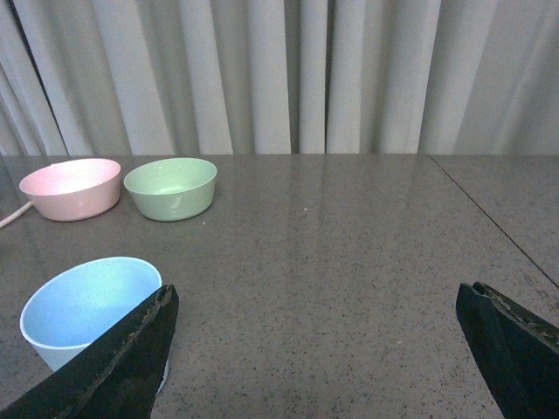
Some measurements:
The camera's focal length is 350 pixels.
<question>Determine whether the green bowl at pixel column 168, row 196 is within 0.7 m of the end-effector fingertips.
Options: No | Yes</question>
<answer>Yes</answer>
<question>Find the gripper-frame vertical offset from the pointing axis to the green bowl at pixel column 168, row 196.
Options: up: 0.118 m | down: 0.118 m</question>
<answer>down: 0.118 m</answer>
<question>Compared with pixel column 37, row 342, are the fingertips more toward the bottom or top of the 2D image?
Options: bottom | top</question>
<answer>top</answer>
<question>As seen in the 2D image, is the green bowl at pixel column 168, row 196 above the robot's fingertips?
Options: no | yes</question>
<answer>yes</answer>
